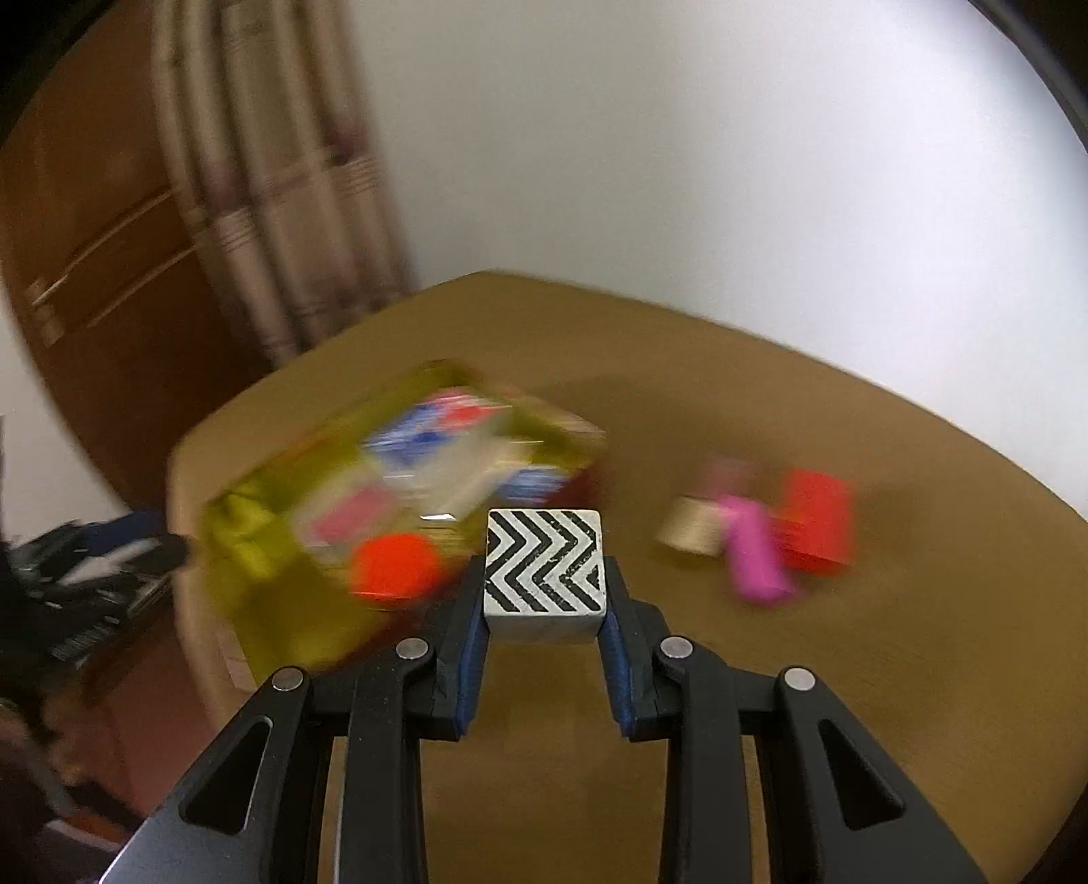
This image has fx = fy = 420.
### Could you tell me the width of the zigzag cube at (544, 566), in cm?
2.9 cm

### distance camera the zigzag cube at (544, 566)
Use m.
0.100 m

